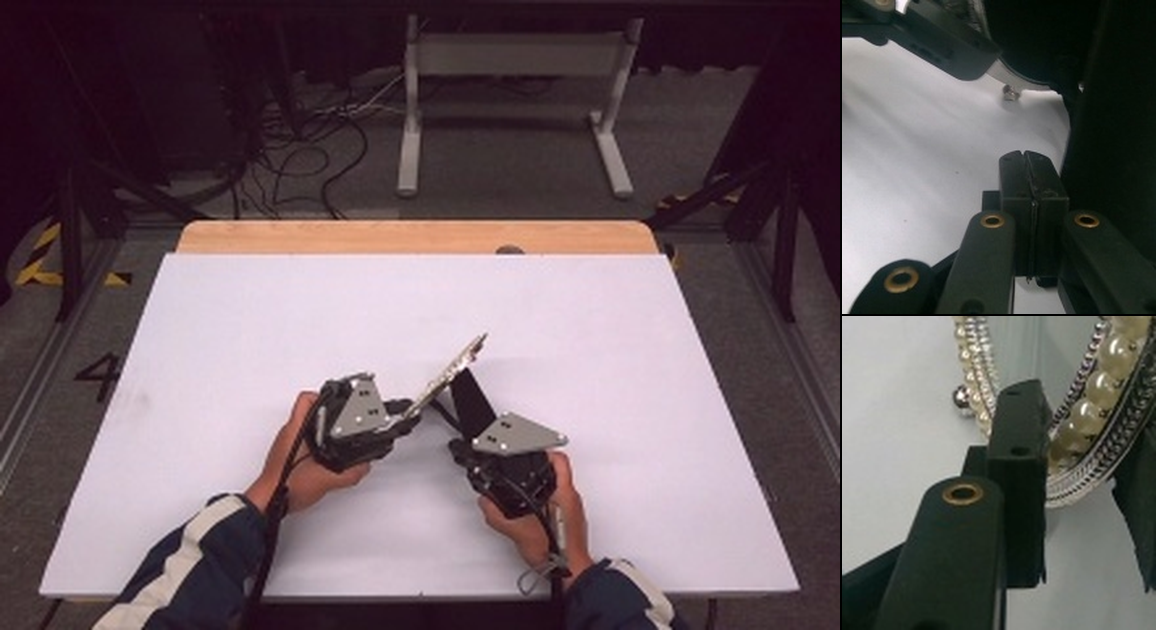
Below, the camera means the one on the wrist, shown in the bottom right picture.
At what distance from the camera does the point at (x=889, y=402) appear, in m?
0.205 meters
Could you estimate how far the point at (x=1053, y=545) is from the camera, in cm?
14.7 centimeters
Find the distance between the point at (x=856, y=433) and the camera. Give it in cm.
20.0 centimeters
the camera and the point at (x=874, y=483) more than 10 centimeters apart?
yep
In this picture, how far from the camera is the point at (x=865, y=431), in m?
0.199 meters
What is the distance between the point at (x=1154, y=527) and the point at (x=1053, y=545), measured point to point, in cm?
6.8 centimeters
